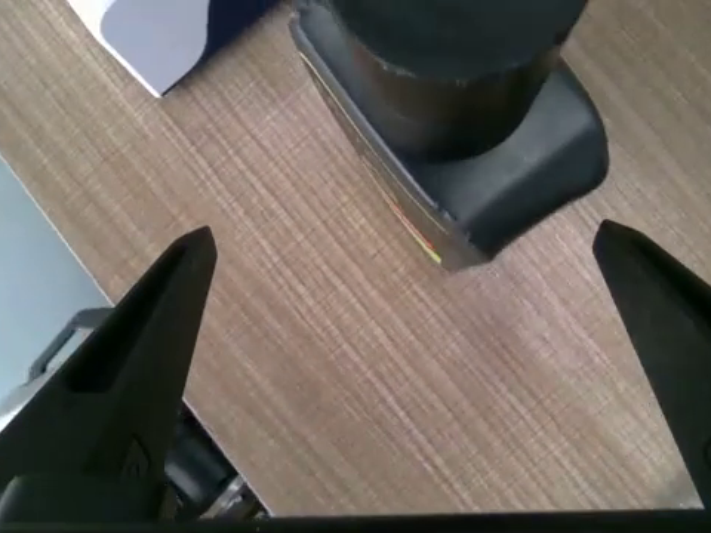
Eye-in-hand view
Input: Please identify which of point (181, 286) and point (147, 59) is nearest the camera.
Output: point (181, 286)
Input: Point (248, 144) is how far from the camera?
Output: 20.0 centimetres
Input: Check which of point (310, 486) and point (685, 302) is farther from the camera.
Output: point (310, 486)
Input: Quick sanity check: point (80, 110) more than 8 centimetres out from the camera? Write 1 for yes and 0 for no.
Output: 1
